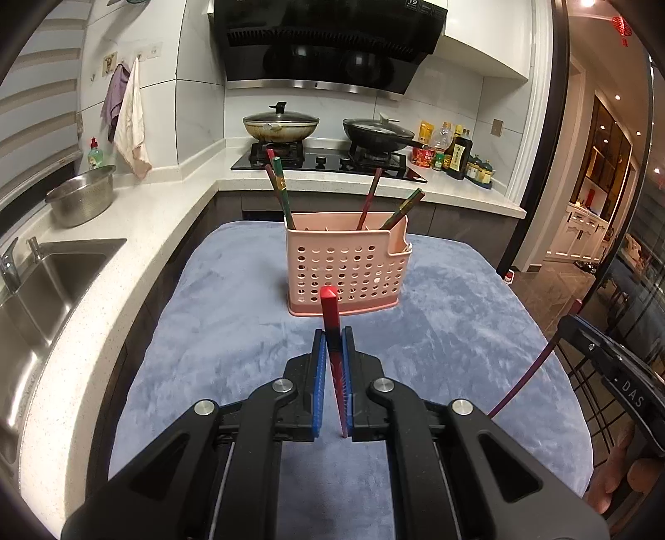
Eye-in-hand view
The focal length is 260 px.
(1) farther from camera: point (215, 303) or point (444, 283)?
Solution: point (444, 283)
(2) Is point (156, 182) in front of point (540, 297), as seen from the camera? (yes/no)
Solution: yes
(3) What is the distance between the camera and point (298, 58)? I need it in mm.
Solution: 851
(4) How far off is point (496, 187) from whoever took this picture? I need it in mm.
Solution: 1124
